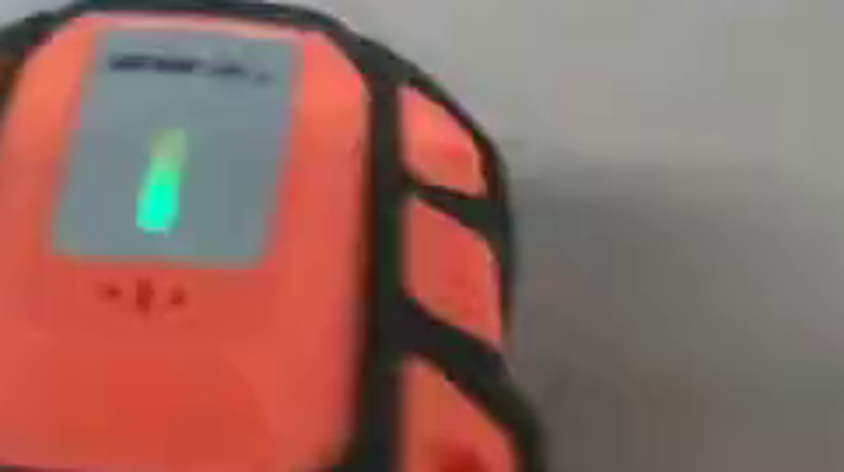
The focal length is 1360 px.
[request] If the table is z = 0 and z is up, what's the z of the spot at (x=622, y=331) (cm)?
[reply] 0.0
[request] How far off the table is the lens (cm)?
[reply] 17.7
